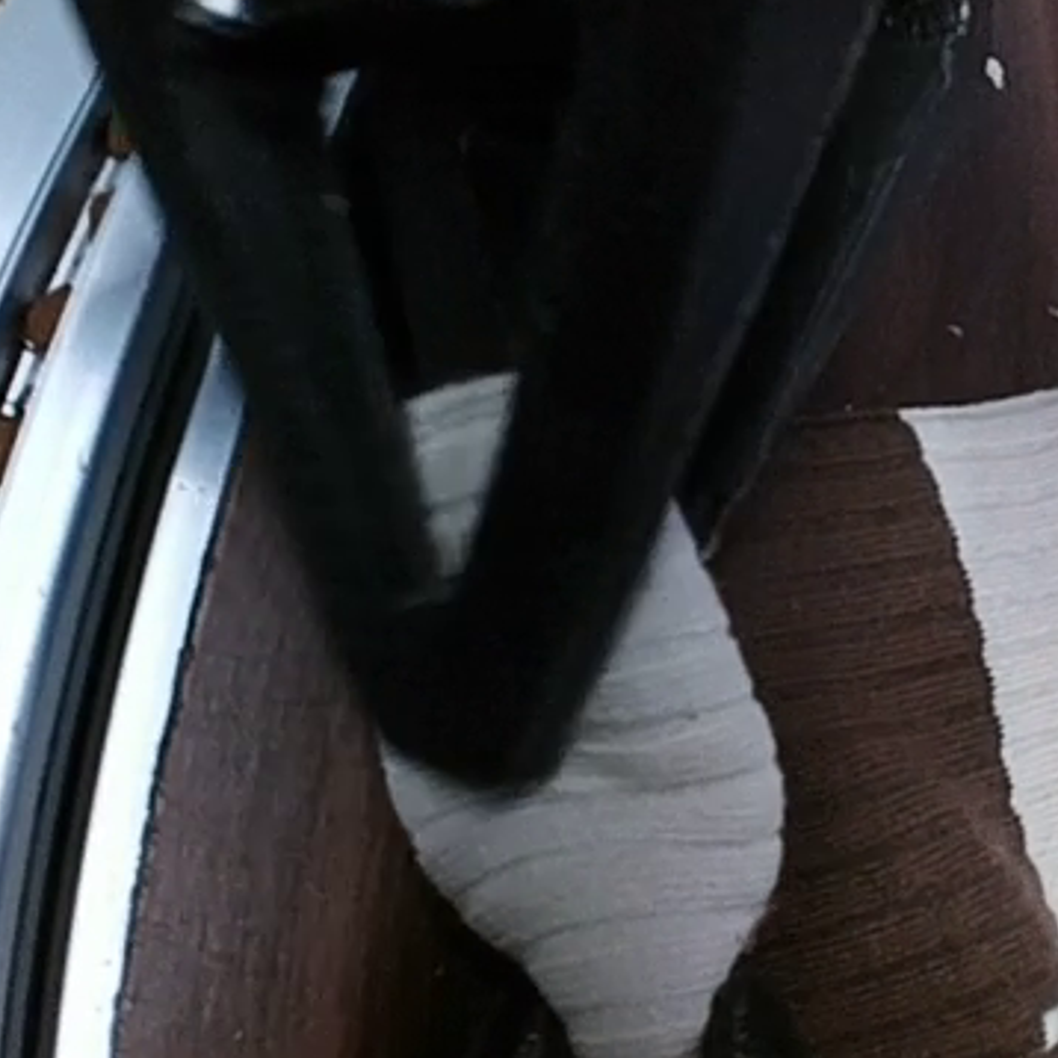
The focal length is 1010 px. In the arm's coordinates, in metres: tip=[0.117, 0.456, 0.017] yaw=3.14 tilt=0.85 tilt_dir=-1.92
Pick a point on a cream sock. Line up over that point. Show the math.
Cream sock: at (625, 879)
Spot straight below the gripper: (637, 998)
Gap right in the image ≈ -0.007 m
Gap up in the image ≈ 0.014 m
Image right, in the arm's axes = (cos(yaw), sin(yaw)) = (cos(3.14), sin(3.14)) = (-1.000, 0.002)
Image up, in the arm's axes = (-sin(yaw), cos(yaw)) = (-0.002, -1.000)
Move = gap right * image right + gap up * image up = -0.007 * (-1.000, 0.002) + 0.014 * (-0.002, -1.000) = (0.007, -0.014) m
Goal = tip + move = (0.117, 0.456) + (0.007, -0.014) = (0.124, 0.442) m
Distance to move = sqrt(0.007^2 + (-0.014)^2) = 0.016 m
Lined up already (within 0.02 m)? 0.016 < 0.02, so yes
